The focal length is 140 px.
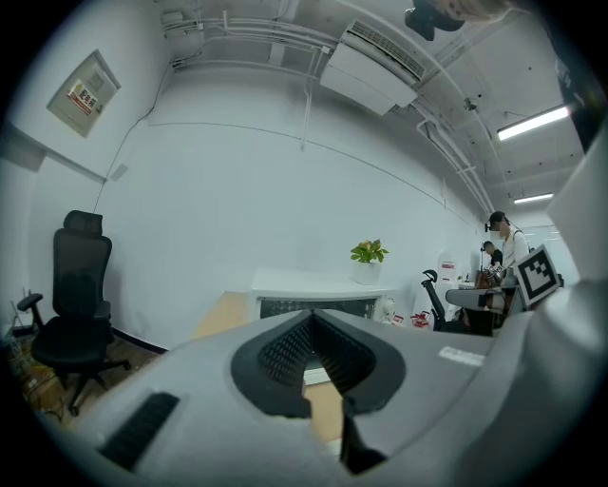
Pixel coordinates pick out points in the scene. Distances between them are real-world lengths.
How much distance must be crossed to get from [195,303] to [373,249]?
4.086 ft

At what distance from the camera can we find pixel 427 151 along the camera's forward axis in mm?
1865

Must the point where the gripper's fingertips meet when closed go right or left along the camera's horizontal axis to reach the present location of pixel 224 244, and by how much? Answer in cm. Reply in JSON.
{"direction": "left", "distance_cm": 62.0}

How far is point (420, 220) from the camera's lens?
1.643 meters

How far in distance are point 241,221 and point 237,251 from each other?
231 millimetres

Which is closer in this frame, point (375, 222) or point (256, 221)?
point (256, 221)

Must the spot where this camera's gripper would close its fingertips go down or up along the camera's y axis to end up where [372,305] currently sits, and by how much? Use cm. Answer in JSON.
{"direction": "down", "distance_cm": 13.5}

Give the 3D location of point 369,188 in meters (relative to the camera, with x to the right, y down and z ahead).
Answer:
(0.645, -0.551, 1.384)

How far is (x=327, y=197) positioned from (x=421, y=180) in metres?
1.682

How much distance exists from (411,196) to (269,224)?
5.950 ft

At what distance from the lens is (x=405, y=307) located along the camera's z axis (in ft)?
4.955

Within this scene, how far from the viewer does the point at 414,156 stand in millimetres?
1715

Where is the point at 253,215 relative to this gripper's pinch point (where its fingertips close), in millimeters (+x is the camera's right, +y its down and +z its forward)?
(-422, -252, 939)

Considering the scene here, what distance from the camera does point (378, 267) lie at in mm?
410

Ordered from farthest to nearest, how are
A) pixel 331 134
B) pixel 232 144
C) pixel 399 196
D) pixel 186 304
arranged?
pixel 399 196 → pixel 331 134 → pixel 232 144 → pixel 186 304

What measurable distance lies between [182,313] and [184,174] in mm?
1104

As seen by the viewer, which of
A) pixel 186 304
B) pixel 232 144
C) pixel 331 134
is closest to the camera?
pixel 186 304

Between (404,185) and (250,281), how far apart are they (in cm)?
203.8

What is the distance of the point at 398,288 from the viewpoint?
147.2 centimetres

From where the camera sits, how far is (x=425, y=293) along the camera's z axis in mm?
1656

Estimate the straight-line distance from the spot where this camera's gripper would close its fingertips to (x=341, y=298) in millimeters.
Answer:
238

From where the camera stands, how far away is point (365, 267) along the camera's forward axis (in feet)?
1.345

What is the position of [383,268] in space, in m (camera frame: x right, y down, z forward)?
(0.801, 0.288, 1.399)

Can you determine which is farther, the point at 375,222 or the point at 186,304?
the point at 375,222

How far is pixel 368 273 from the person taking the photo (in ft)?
1.333

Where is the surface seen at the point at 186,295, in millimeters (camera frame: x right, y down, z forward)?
(-919, 411, 867)

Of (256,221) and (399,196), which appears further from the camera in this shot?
(399,196)
